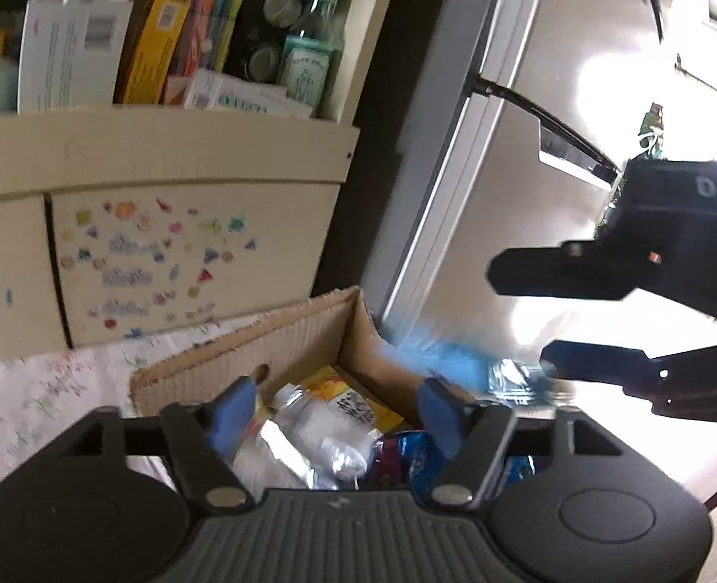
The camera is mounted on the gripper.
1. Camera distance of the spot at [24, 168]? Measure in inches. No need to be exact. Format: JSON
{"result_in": 7}
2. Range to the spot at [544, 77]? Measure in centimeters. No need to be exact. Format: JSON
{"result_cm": 29}
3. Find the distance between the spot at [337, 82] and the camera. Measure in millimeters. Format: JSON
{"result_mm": 330}
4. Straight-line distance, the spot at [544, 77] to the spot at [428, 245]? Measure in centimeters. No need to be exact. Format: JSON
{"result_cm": 21}
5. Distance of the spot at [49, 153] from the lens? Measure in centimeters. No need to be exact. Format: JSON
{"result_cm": 18}
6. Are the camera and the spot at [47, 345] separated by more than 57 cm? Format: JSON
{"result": false}
